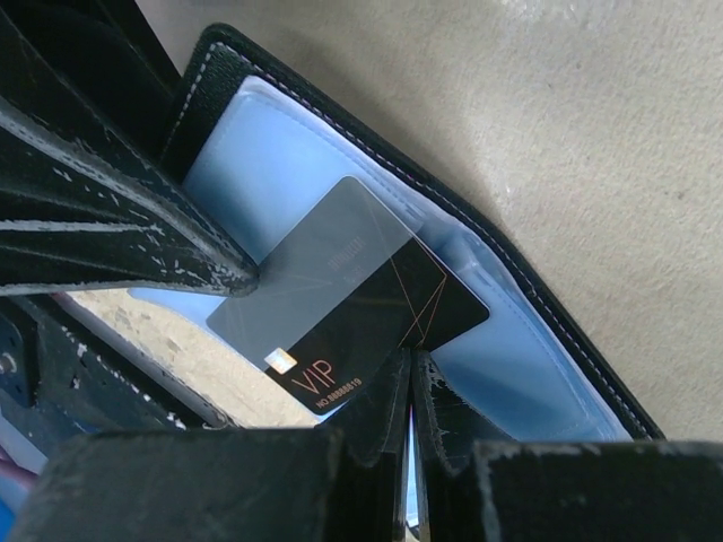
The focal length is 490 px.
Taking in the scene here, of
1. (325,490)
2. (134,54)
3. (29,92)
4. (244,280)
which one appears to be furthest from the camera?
(244,280)

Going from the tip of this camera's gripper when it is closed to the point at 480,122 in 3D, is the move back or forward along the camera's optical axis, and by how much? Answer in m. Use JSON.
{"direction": "back", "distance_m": 0.023}

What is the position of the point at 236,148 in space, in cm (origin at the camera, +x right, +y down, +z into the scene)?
(-3.1, -3.1, 12.8)

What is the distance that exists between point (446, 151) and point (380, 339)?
0.194ft

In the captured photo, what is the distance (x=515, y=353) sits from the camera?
0.13 m

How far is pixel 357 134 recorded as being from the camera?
120 mm

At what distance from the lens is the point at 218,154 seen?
12.9 cm

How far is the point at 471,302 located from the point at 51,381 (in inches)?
11.52

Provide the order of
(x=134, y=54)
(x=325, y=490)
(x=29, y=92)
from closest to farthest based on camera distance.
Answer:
(x=325, y=490) < (x=29, y=92) < (x=134, y=54)

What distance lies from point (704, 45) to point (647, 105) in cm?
1.5

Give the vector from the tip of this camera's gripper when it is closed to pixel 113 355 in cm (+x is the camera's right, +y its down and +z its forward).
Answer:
(-14.9, 1.8, 13.4)

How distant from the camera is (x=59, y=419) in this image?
1.078 feet

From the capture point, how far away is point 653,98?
3.95 inches

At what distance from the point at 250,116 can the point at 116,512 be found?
104 millimetres

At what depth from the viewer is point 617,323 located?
0.12 m

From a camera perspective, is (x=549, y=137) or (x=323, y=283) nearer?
(x=549, y=137)

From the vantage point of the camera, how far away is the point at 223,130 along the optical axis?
0.12 m

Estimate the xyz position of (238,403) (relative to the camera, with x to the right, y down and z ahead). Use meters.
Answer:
(-0.054, 0.060, 0.228)

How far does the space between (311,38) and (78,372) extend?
24.6 cm

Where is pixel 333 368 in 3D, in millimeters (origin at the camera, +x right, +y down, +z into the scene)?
(-9, 33, 166)

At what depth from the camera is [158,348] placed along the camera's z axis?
0.25 meters

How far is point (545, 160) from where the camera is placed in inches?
4.63

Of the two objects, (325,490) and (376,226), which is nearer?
(325,490)

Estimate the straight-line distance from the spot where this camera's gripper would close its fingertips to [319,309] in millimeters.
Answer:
33

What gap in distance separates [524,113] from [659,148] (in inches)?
1.26

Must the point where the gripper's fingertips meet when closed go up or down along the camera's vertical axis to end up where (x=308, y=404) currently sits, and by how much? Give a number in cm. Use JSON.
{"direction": "down", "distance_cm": 2.1}

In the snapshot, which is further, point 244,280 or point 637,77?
point 244,280
